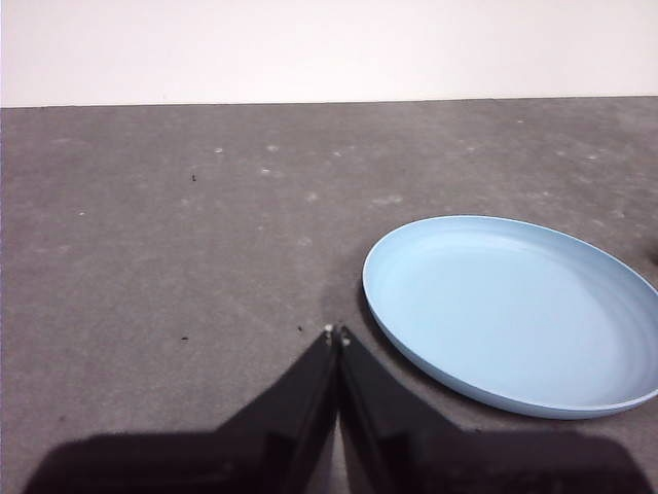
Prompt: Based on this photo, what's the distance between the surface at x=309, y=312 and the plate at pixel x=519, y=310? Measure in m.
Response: 0.148 metres

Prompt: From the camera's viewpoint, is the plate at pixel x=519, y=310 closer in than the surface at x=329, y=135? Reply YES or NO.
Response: YES

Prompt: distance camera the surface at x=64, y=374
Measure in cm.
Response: 26.8 centimetres

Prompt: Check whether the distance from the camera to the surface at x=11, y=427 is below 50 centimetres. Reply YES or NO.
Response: YES

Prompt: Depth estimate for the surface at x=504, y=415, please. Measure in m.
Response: 0.260 metres

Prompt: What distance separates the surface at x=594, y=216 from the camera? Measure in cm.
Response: 47.4 centimetres

